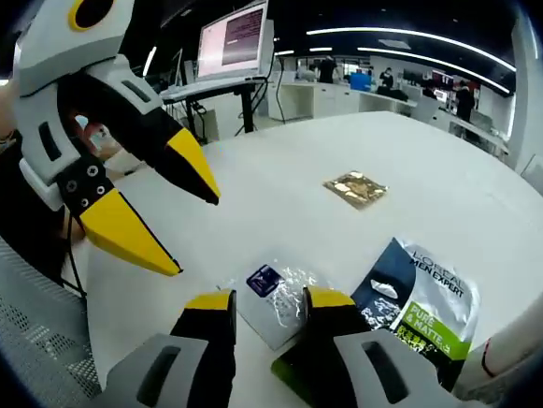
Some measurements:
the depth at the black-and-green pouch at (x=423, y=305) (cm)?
about 9.8 centimetres
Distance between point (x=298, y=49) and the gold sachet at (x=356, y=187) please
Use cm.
about 574.0 centimetres
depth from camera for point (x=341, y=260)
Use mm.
about 148 millimetres
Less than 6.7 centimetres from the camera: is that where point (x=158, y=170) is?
no
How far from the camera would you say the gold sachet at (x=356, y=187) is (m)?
about 0.233 metres
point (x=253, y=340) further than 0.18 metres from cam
no
